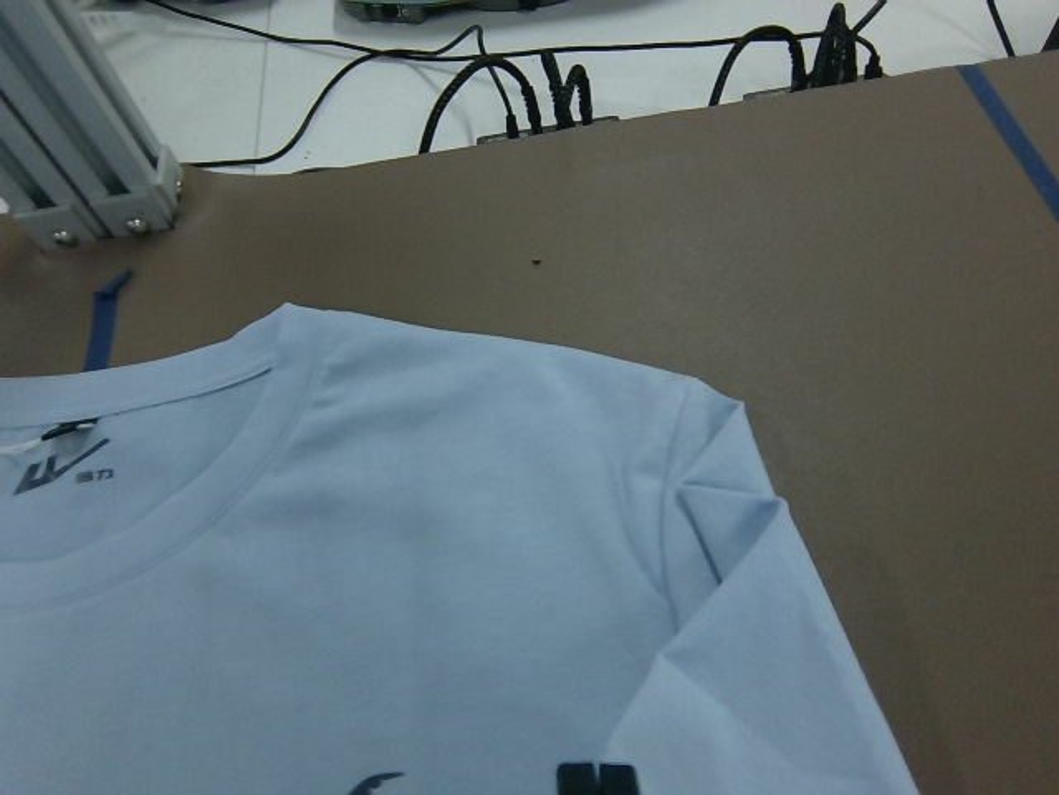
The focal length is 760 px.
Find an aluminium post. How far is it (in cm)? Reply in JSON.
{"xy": [83, 149], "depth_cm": 30.9}
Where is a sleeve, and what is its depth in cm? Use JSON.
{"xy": [761, 664], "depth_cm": 22.9}
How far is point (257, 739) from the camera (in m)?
0.232
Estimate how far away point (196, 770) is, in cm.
22.9
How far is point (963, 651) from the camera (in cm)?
22.7
